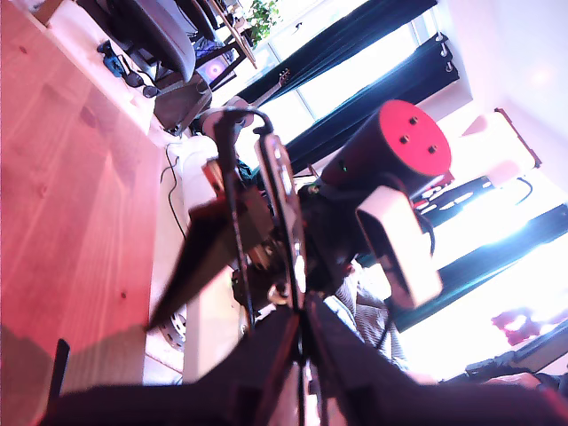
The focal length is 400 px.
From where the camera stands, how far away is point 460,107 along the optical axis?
393.0 centimetres

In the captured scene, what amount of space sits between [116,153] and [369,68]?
401.8cm

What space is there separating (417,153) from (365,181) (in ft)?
0.13

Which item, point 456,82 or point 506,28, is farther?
point 456,82

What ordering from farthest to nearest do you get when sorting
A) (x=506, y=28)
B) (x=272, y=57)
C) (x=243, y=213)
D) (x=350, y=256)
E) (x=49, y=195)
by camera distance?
(x=272, y=57) → (x=506, y=28) → (x=49, y=195) → (x=350, y=256) → (x=243, y=213)

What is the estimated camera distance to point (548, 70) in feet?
9.43

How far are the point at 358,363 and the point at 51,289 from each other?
0.965 feet

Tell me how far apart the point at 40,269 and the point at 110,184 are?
16.5 cm

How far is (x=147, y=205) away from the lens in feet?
1.65

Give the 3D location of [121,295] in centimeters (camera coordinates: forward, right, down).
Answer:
(37.1, -15.6, 7.2)

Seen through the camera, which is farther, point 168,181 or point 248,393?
point 168,181

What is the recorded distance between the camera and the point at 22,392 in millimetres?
246

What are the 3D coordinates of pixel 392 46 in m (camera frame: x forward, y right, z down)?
(4.039, 1.026, -1.716)

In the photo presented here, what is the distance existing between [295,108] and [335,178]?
4.12 metres

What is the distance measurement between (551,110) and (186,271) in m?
3.55

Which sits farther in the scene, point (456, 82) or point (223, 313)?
point (456, 82)

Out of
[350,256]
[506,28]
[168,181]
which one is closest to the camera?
[350,256]

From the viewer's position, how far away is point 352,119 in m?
4.06

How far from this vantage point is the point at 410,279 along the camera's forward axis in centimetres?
22.3

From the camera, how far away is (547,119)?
3096mm

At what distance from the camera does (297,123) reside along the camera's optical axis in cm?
429.3

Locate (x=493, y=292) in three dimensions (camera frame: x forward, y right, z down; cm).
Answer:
(324.7, 163.2, 60.0)

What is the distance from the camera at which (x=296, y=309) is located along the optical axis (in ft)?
0.39
